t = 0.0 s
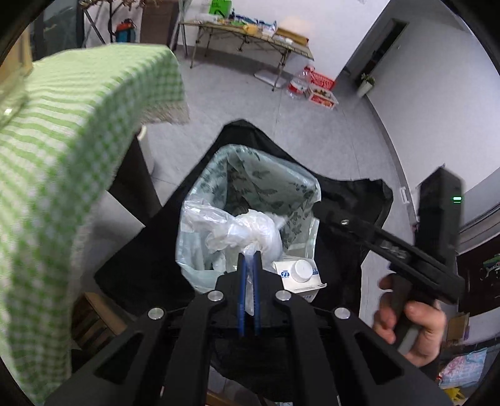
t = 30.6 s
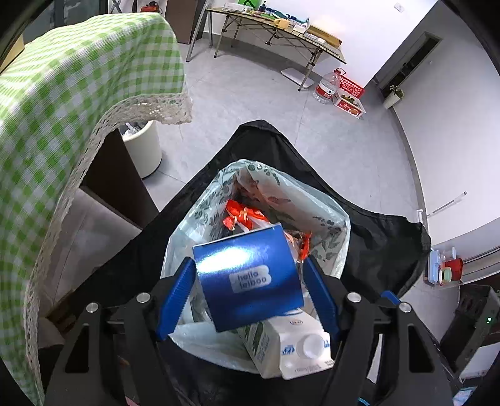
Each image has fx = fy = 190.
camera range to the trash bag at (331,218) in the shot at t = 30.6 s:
274 millimetres.
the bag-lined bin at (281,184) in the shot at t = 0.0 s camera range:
378 millimetres.
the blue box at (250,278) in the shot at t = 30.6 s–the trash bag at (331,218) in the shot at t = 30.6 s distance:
209 millimetres.
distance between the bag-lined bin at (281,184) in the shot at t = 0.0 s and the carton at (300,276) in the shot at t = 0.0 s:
199 millimetres.
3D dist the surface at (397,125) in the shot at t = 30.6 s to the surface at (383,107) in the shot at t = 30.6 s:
361 millimetres.
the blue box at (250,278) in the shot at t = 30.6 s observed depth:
110 millimetres.
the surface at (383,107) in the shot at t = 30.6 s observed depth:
2097 millimetres.
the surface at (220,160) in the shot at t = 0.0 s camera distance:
323 millimetres.
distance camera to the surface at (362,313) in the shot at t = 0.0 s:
881 millimetres.
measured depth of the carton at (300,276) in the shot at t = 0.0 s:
234 millimetres.
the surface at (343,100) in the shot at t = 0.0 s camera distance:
2011 millimetres.
